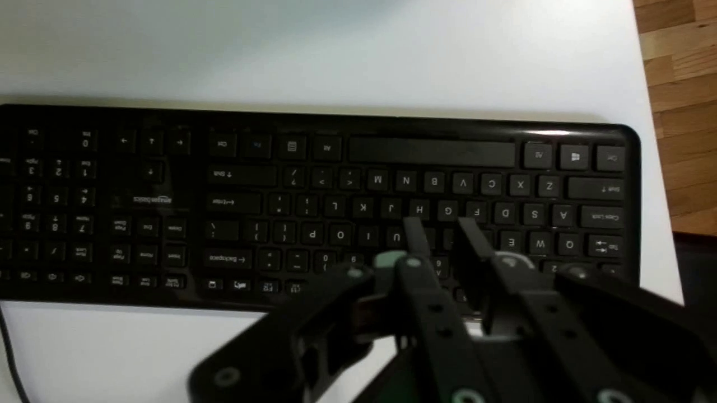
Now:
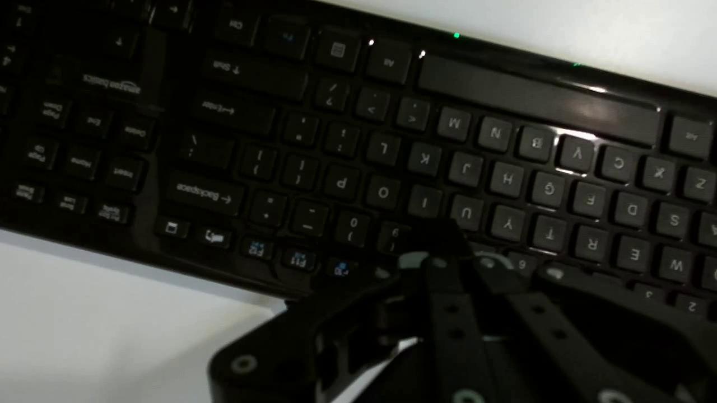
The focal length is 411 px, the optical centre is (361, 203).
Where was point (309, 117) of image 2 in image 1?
[283, 195]
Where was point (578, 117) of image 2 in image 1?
[459, 157]
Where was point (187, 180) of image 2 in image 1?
[215, 252]
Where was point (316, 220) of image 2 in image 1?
[301, 261]
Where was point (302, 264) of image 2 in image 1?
[298, 291]
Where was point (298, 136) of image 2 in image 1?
[278, 209]
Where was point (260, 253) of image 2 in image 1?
[270, 289]
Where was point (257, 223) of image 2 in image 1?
[264, 270]
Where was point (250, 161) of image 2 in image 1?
[251, 232]
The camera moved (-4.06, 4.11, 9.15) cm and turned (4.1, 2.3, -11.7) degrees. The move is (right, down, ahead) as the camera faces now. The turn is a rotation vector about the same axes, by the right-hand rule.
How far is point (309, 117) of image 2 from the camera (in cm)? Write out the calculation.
Match in image 1: (283, 195)
Lens distortion: small
Corrected for the turn = (283, 195) rotated by (-4.1, -2.3, 11.7) degrees = (266, 207)
Disparity in y = 207 - 117 = 90 px
Pixels from centre = 207 - 203 = 4 px
Depth = (focal length · move down - pixels from centre · move ahead) / disparity = (411 · 4.11 - 4 · 9.15) / 90 = (1689.21 - 36.6) / 90 = 1652.61 / 90 = 18.4 cm
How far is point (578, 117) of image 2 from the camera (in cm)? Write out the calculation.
Match in image 1: (459, 157)
Lens distortion: small
Corrected for the turn = (459, 157) rotated by (-4.1, -2.3, 11.7) degrees = (446, 206)
Disparity in x = 446 - 578 = -132 px
Pixels from centre = 446 - 361 = 85 px
Depth = (focal length · move right - pixels from centre · move ahead) / disparity = (411 · (-4.06) - 85 · 9.15) / (-132) = (-1668.66 - 777.75) / (-132) = -2446.41 / (-132) = 18.5 cm
